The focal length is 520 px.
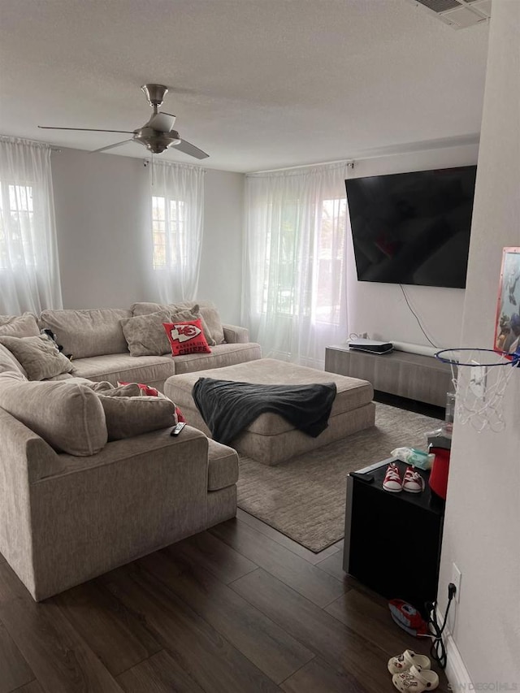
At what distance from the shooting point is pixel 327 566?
2.55 meters

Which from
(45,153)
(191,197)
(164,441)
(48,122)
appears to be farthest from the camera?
(191,197)

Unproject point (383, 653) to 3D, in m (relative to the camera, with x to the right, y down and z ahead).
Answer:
(0.47, 1.18, 1.99)

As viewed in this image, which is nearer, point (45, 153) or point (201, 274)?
point (45, 153)

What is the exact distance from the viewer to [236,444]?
3.85 metres

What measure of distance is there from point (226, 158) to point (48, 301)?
2560 millimetres

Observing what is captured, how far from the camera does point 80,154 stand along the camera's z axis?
5.64 metres

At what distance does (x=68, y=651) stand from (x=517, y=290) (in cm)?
202

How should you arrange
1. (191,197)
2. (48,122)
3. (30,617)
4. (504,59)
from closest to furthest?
(504,59), (30,617), (48,122), (191,197)

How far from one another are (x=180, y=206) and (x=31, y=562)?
16.7 ft

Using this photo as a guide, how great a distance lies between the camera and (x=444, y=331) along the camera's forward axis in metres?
5.41

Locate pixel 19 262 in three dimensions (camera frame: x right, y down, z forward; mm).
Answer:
(-2438, -850, 5254)

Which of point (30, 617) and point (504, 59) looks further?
point (30, 617)

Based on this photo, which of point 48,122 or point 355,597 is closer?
point 355,597

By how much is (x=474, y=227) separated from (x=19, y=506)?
2118mm

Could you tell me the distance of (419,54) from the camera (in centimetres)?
271

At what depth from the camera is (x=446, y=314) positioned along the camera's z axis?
5.36 meters

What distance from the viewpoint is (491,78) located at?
1643mm

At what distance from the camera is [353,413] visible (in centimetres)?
428

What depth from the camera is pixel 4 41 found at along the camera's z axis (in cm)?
263

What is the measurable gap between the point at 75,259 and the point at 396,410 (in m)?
3.80

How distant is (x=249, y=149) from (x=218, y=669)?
15.5 feet

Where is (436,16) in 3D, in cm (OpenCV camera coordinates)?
(74, -139, 218)
